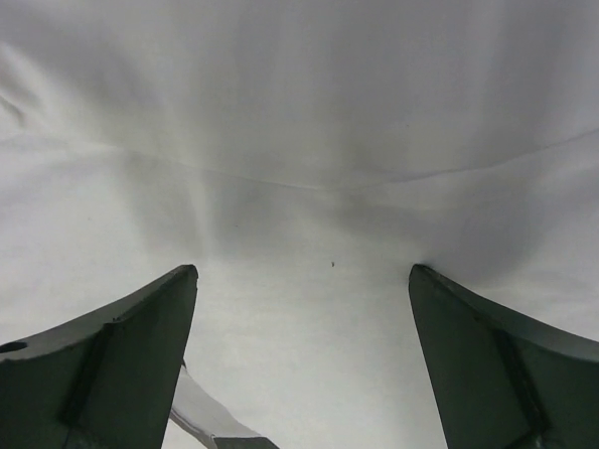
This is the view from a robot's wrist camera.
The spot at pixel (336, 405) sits 19.8 cm from the camera.
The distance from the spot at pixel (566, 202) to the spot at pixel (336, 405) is 13.9 cm.
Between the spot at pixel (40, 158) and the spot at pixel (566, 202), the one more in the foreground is the spot at pixel (566, 202).
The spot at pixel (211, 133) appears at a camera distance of 13.2 cm.
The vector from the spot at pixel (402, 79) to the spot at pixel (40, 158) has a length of 13.2 cm.
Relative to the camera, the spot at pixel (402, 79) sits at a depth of 11.5 cm.
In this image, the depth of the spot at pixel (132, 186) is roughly 14.7 cm.
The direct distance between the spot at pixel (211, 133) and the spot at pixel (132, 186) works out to 4.0 cm.
